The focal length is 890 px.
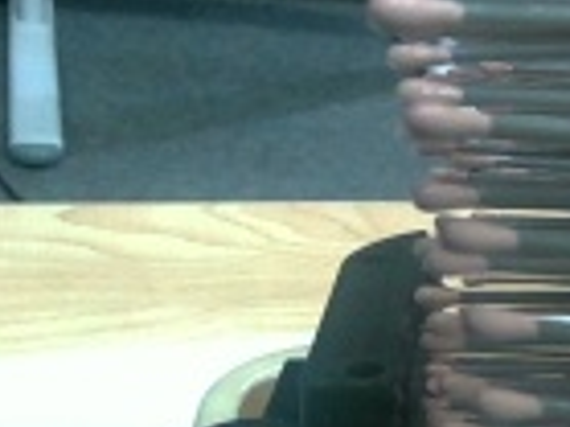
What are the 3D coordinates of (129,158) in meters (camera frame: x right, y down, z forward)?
(-0.221, -0.079, 1.408)

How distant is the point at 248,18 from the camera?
1816 mm

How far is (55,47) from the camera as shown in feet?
5.262

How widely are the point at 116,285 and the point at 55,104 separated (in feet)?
3.668

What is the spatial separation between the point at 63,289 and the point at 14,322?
0.022 m

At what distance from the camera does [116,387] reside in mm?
278

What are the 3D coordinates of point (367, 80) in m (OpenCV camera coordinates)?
(0.162, -0.252, 1.718)

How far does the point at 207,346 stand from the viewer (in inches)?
11.84

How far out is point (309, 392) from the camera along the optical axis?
0.084 meters

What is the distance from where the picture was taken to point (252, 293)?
0.347 meters

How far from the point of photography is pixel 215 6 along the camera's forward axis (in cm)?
182.6

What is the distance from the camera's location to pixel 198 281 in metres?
0.349

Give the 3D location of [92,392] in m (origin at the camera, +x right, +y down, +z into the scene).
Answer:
(-0.055, 0.053, 0.276)

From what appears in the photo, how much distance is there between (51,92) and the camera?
1.433m

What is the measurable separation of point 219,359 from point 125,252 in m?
0.077
